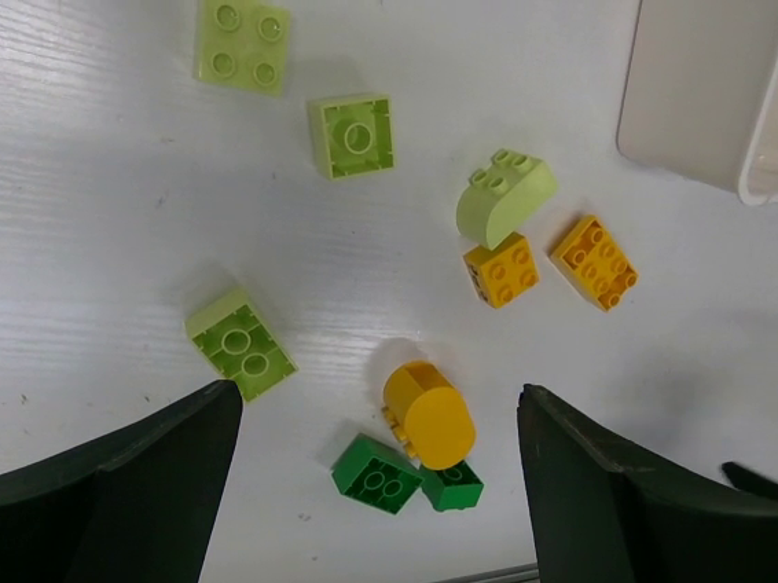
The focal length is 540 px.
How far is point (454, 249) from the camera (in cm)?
30.2
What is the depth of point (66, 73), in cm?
20.0
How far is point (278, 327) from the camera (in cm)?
27.9
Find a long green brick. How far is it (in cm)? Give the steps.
Position in the image: (243, 33)
Edges: (197, 40), (286, 49)
Size in the image = √((286 − 197)² + (49 − 40)²) = 89 px
Actual size ≈ 3.3 cm
Distance = focal length × actual size / size in the image = 540 × 3.3 / 89 = 20.0 cm
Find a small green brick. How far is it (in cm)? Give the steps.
Position in the image: (371, 473)
Edges: (362, 502), (391, 450)
Size in the image = √((391 − 362)² + (502 − 450)²) = 60 px
Actual size ≈ 3.6 cm
Distance = focal length × actual size / size in the image = 540 × 3.6 / 60 = 32.4 cm
